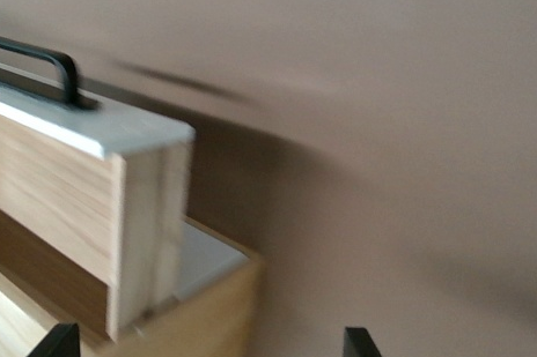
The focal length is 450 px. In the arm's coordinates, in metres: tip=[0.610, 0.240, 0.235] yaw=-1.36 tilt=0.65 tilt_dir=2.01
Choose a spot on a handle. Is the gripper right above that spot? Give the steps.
Handle: at (60, 60)
Going straight down, the gripper lands at: (406, 186)
Gap right in the image ≈ -0.235 m
Gap up in the image ≈ 0.098 m
Image right, in the arm's axes = (cos(yaw), sin(yaw)) = (cos(-1.36), sin(-1.36)) = (0.209, -0.978)
Image up, in the arm's axes = (-sin(yaw), cos(yaw)) = (0.978, 0.209)
Move = gap right * image right + gap up * image up = -0.235 * (0.209, -0.978) + 0.098 * (0.978, 0.209) = (0.047, 0.250) m
Goal = tip + move = (0.610, 0.240) + (0.047, 0.250) = (0.657, 0.490) m
Distance to move = sqrt(0.047^2 + 0.250^2) = 0.254 m
Lined up (within 0.02 m)? 0.254 >= 0.02, so no
